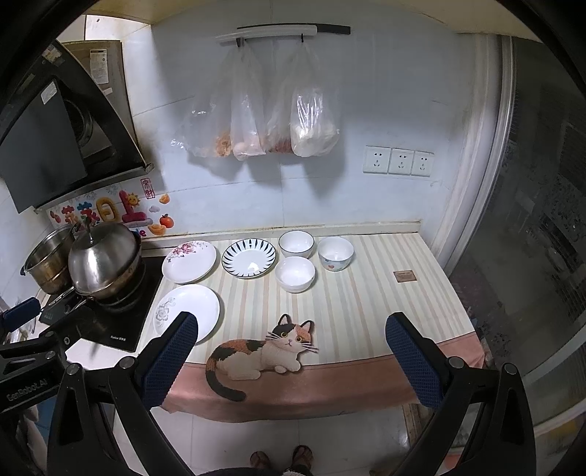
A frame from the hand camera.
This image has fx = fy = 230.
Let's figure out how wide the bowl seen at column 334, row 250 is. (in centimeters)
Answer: 11.4 cm, roughly.
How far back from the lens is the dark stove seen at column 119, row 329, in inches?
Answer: Around 21.0 in.
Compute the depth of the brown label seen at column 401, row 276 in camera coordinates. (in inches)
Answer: The brown label seen at column 401, row 276 sits about 27.2 in away.
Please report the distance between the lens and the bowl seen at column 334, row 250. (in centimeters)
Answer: Approximately 75.1 cm.
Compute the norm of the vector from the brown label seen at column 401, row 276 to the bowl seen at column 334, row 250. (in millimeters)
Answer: About 248 mm, straight-line.
